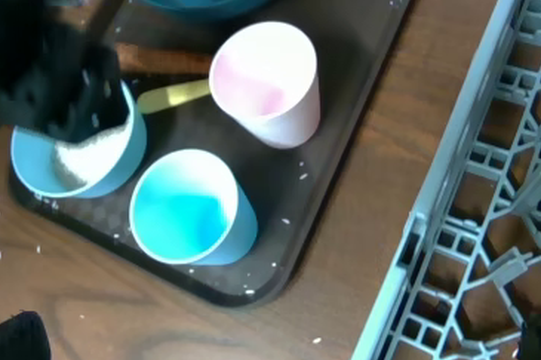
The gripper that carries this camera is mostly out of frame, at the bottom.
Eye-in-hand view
The left/right gap between the gripper fingers and the black tray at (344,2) measures 6.0 centimeters to the right.
In the pointing direction, the distance still to close between the jaws and the black tray is 39.0 centimeters.
As shown by the wrist cam, the gripper reaches the black tray in aim by moving up.
